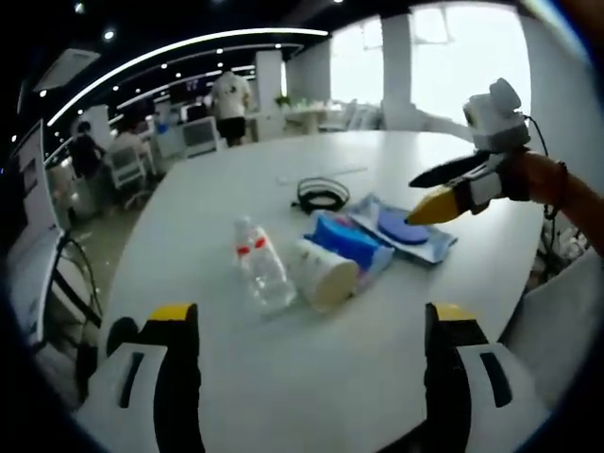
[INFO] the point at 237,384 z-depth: 148 mm
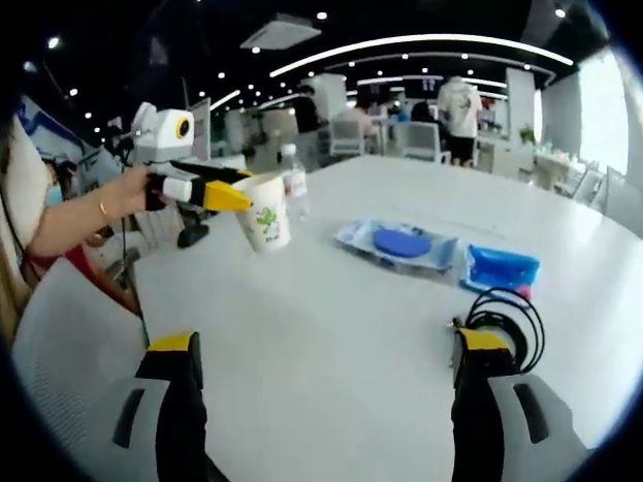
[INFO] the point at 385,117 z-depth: 3015 mm
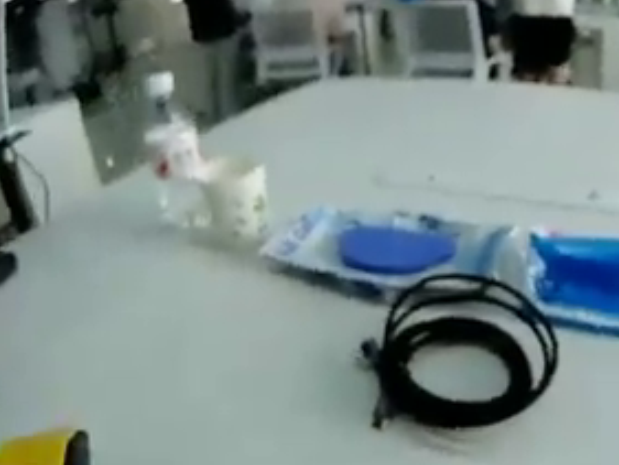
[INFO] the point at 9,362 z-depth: 354 mm
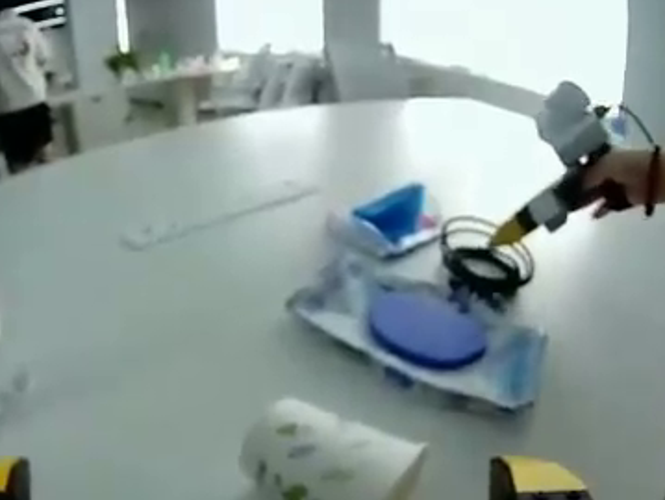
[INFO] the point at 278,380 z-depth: 269 mm
